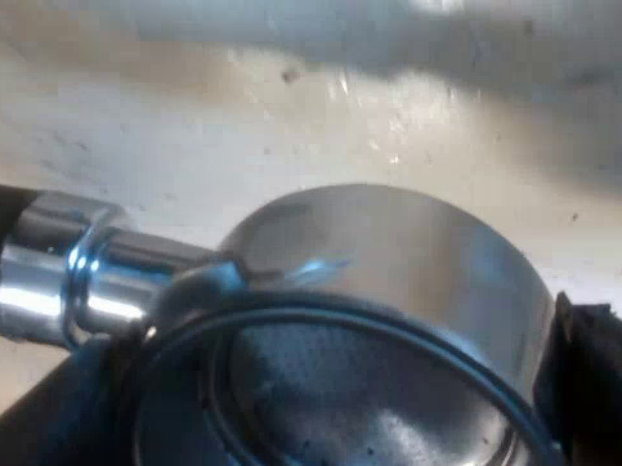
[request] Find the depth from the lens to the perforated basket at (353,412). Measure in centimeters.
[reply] 12.2 centimeters
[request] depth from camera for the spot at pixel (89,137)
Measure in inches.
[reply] 9.2 inches
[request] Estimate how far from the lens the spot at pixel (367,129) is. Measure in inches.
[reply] 7.8 inches
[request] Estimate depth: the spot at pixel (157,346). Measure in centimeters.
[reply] 9.6 centimeters
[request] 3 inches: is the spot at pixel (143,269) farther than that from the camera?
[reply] yes
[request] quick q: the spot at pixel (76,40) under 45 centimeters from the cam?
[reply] yes
